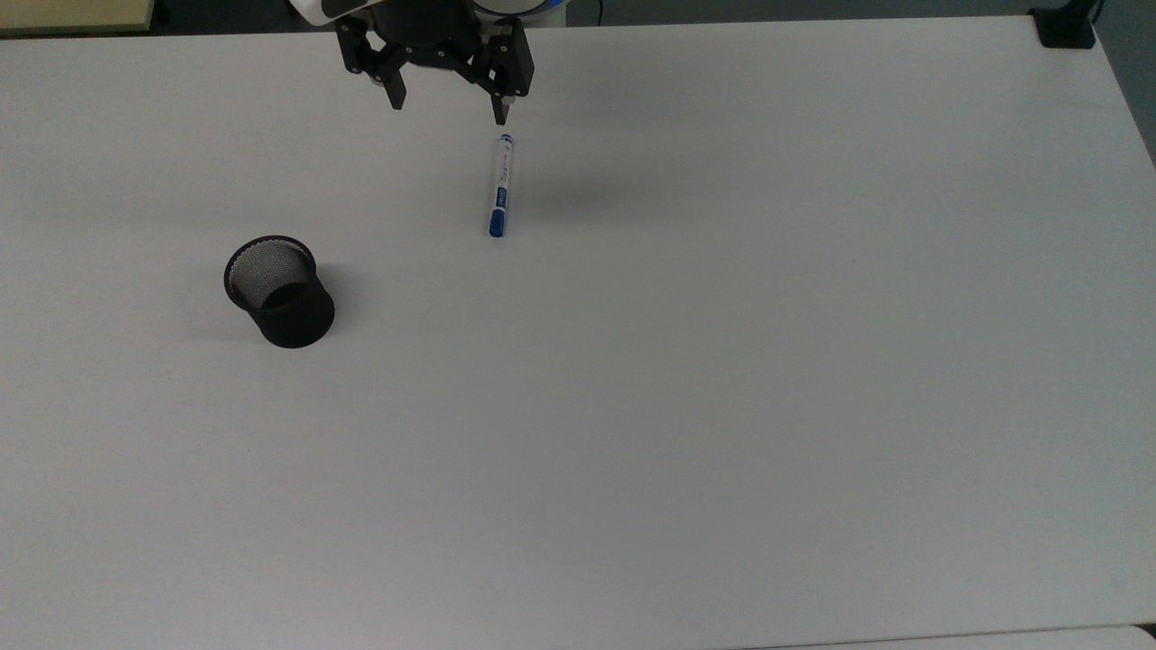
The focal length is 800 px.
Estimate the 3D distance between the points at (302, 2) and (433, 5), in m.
0.09
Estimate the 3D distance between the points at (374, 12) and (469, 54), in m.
0.08
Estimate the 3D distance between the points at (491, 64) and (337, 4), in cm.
16.4
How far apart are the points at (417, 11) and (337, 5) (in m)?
0.06
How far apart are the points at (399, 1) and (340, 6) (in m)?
0.04
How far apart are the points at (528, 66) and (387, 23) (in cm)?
12.3
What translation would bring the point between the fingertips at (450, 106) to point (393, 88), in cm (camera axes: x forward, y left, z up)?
-2.2, 4.4, 0.9
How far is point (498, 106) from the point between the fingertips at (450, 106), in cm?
5.5
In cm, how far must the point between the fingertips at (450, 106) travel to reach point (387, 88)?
5.5
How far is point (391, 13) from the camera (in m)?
0.55
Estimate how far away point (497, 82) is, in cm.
64.0
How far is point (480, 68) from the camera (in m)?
0.63
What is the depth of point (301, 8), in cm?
49.6
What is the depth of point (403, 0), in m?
0.54
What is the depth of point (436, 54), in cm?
60.6
